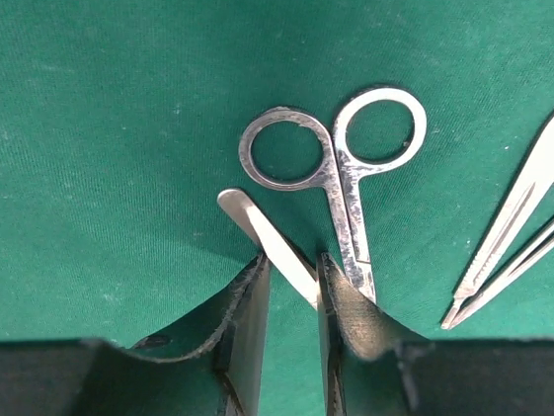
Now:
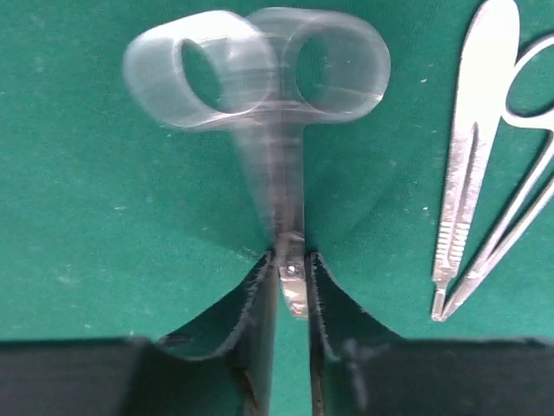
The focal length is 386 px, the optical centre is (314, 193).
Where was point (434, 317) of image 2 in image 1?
[443, 326]
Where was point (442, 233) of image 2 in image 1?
[475, 261]
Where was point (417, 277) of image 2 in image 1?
[441, 294]
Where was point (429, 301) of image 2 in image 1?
[442, 313]
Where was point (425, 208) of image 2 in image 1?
[468, 242]
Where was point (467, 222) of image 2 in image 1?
[499, 254]
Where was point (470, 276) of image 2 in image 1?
[484, 294]
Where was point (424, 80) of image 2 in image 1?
[506, 147]
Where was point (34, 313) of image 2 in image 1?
[60, 328]
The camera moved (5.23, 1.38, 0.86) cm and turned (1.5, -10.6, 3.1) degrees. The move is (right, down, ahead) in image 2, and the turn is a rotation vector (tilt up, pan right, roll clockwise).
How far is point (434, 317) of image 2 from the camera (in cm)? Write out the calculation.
In image 1: (443, 326)
Lens distortion: small
With the camera's turn undone = (443, 326) rotated by (-1.5, 10.6, -3.1) degrees = (539, 340)
Shift in x = 539 − 434 = 105 px
Pixels from centre = 539 − 314 = 225 px
Depth = (focal length × move right − pixels from centre × move ahead) / shift = (386 × 5.23 − 225 × 0.86) / 105 = (2018.78 − 193.5) / 105 = 1825.28 / 105 = 17.4 cm
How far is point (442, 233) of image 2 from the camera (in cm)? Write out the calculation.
In image 1: (475, 261)
Lens distortion: small
With the camera's turn undone = (475, 261) rotated by (-1.5, 10.6, -3.1) degrees = (572, 267)
Shift in x = 572 − 442 = 130 px
Pixels from centre = 572 − 314 = 258 px
Depth = (focal length × move right − pixels from centre × move ahead) / shift = (386 × 5.23 − 258 × 0.86) / 130 = (2018.78 − 221.88) / 130 = 1796.9 / 130 = 13.8 cm
